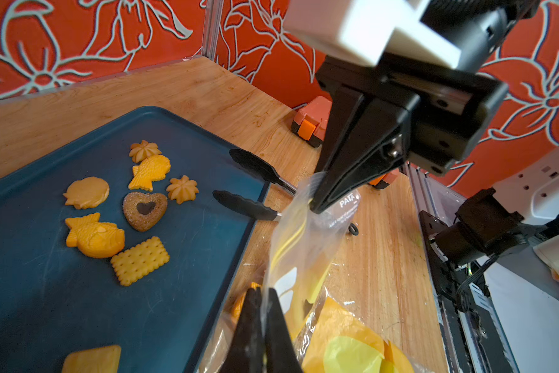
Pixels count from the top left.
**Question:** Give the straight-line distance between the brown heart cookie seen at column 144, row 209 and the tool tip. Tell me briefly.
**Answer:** Close to 217 millimetres.

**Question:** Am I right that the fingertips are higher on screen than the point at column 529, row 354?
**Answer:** Yes.

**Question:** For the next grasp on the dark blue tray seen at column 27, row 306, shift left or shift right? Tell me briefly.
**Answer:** Should be left.

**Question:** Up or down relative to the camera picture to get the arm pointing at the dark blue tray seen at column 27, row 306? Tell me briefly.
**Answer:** Move down in the image.

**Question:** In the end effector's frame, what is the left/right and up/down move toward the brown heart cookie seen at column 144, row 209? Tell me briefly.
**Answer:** Shift 146 millimetres left and 57 millimetres down.

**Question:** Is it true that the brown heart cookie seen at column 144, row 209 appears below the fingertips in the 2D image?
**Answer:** No.

